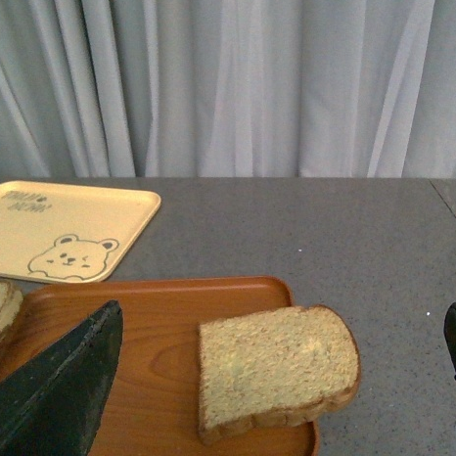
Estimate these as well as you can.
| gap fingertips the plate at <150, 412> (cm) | 29.0 |
